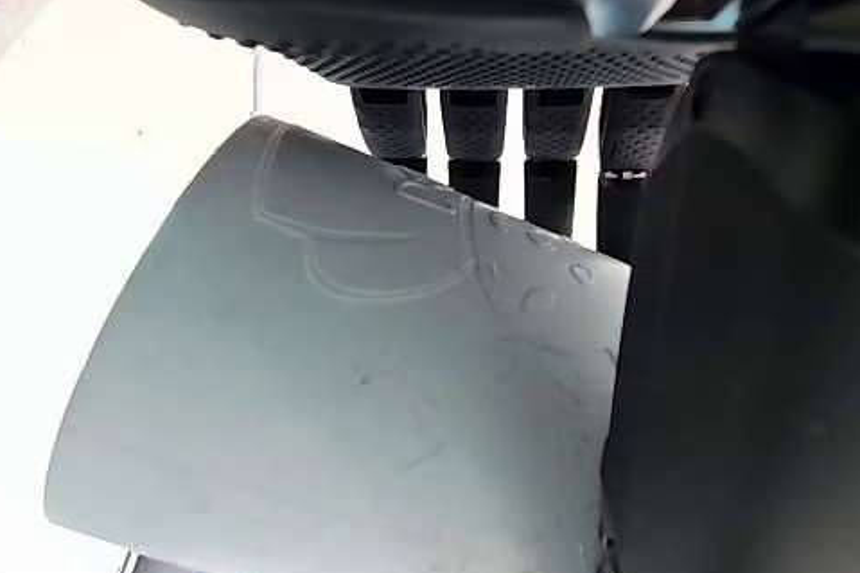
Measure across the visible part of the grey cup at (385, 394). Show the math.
Real size ≈ 6.3 cm
Edges: (116, 305), (598, 466)
Size in pixels = √((598 − 116)² + (466 − 305)²) = 508 px
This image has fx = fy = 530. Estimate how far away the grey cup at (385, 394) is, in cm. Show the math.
Distance from the camera = focal length × real size ÷ size in pixels = 530 × 6.3 ÷ 508 = 6.6 cm
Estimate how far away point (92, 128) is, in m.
0.30
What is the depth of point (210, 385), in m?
0.07
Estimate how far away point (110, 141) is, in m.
0.33
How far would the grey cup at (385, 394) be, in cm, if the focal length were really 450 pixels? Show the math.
Distance from the camera = focal length × real size ÷ size in pixels = 450 × 6.3 ÷ 508 = 5.6 cm
